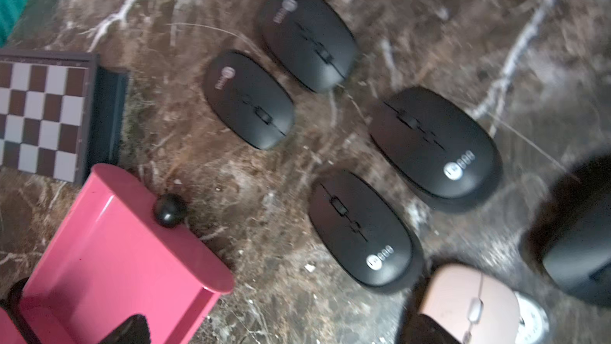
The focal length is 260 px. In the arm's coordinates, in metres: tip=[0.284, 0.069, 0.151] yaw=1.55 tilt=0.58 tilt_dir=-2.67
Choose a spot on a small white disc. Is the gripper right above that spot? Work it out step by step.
Small white disc: pixel (529, 324)
Going straight down, the gripper lands at: (326, 246)
Error right in the picture: about 0.147 m
Error up in the picture: about -0.044 m
Picture right, in the arm's axes = (cos(yaw), sin(yaw)) = (cos(1.55), sin(1.55)) = (0.021, 1.000)
Picture up, in the arm's axes = (-sin(yaw), cos(yaw)) = (-1.000, 0.021)
Move = error right * picture right + error up * picture up = 0.147 * (0.021, 1.000) + (-0.044) * (-1.000, 0.021) = (0.047, 0.146) m
Target = tip + move = (0.284, 0.069) + (0.047, 0.146) = (0.331, 0.215) m
Distance to move = sqrt(0.047^2 + 0.146^2) = 0.153 m
Lined up (within 0.02 m)? 0.153 >= 0.02, so no
